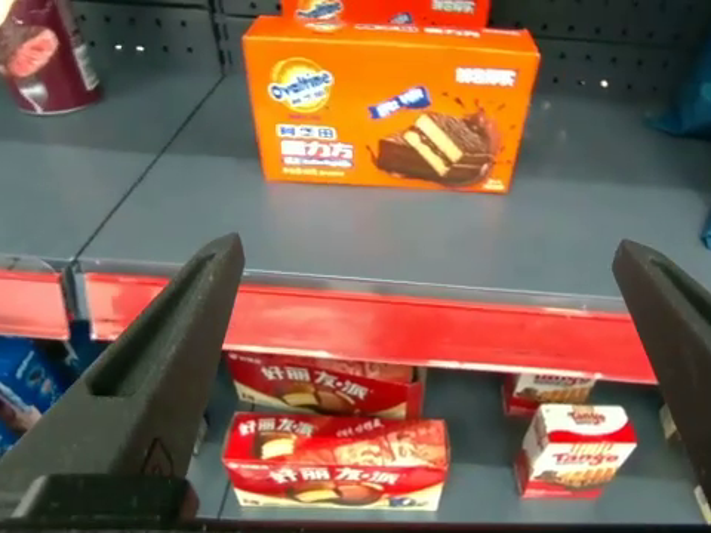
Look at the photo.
Distance of the orange box at (388, 101) relative to the spot at pixel (642, 502)? approx. 62 cm
Need to know if the spot at pixel (332, 387) is further from the camera than the orange box at (388, 101). yes
The spot at pixel (442, 301) — depth? approx. 27 cm
